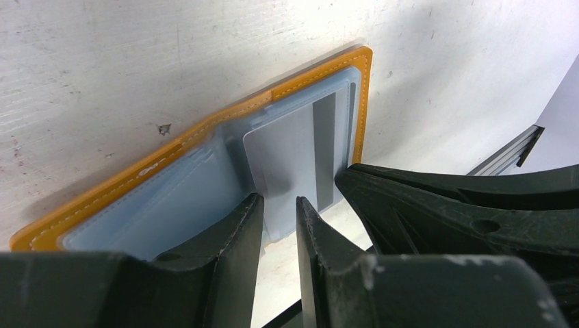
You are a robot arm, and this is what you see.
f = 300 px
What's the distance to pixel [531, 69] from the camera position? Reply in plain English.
337mm, roughly.
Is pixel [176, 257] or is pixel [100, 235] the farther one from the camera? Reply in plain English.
pixel [100, 235]
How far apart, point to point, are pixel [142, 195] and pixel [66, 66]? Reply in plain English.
They're about 50mm apart.
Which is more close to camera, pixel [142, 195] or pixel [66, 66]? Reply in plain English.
Pixel [66, 66] sits closer.
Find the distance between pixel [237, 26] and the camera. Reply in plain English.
Close to 106mm.
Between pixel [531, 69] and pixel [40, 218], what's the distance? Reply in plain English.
My estimate is 451mm.
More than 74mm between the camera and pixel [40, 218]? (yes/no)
yes
